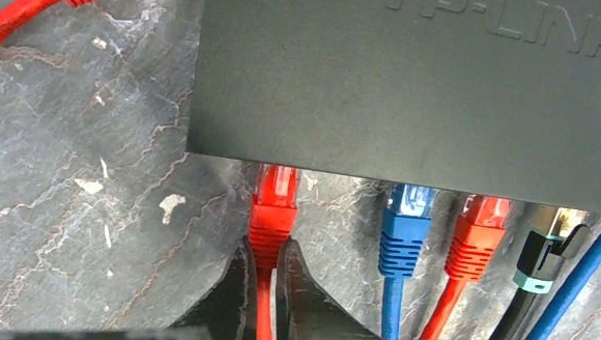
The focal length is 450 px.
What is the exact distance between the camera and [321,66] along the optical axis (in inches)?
4.53

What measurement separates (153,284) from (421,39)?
0.111 meters

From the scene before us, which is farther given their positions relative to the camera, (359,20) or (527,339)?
(527,339)

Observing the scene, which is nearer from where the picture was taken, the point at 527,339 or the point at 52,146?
the point at 52,146

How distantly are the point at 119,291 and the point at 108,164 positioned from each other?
0.143 feet

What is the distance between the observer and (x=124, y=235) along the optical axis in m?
0.141

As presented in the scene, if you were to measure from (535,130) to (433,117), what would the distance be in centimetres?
3.2

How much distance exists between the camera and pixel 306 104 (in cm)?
11.6

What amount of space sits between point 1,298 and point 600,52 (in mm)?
193

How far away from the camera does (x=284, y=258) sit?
12.0cm

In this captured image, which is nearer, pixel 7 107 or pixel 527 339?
pixel 7 107

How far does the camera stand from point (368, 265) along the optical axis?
0.533ft

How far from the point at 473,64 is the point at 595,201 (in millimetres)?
60

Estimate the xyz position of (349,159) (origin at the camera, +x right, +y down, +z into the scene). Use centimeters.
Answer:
(1.3, -0.3, 12.2)

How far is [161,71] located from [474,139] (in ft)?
0.300

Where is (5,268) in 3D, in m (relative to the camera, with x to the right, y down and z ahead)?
(-0.093, 0.031, 0.135)

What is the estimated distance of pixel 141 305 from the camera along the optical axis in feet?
0.483

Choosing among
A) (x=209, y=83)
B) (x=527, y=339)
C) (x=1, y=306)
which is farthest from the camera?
(x=527, y=339)

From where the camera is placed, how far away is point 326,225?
15.5 centimetres

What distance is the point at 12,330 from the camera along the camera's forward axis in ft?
0.458

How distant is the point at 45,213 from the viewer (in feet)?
0.438

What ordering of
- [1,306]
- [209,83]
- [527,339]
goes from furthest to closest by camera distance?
[527,339] > [1,306] > [209,83]

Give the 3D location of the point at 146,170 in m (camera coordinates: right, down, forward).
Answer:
(-0.048, 0.000, 0.137)
